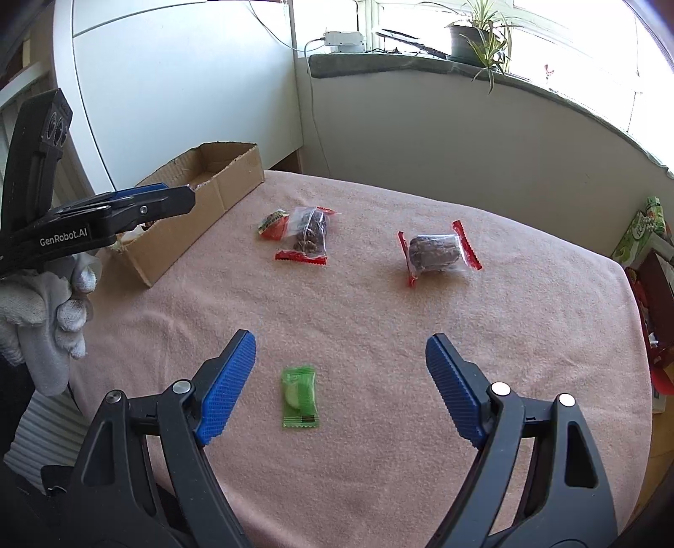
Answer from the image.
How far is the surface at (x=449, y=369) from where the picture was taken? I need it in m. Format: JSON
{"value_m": 0.085}
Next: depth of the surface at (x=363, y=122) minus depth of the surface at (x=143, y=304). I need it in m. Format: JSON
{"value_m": 0.439}
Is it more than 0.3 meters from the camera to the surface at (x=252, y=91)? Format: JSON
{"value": true}
